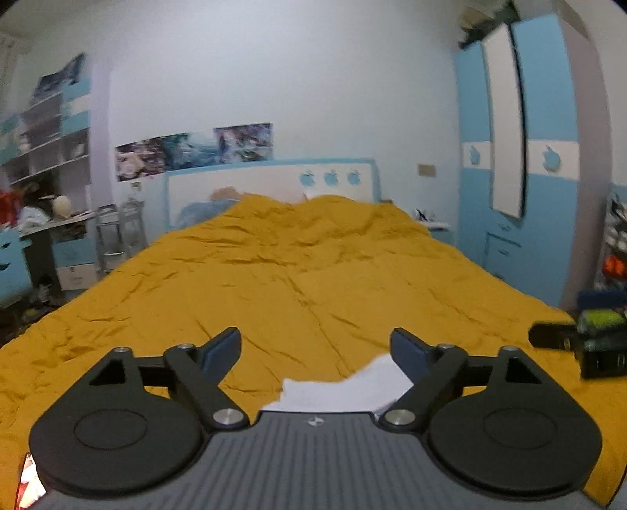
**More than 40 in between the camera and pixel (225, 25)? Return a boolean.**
true

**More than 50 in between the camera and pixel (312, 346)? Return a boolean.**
false

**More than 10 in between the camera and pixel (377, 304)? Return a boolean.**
true

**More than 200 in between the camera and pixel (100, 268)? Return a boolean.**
false

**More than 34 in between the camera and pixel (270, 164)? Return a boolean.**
true

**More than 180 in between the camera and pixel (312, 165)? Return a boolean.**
false

